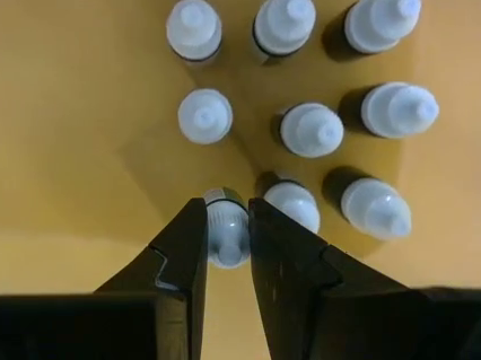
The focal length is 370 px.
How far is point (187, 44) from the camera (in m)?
0.109
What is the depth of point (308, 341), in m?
0.066
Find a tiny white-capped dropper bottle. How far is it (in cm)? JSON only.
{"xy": [285, 20], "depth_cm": 10.4}
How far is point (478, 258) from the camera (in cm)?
15.5
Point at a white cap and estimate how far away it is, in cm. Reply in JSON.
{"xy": [400, 107], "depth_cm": 10.7}
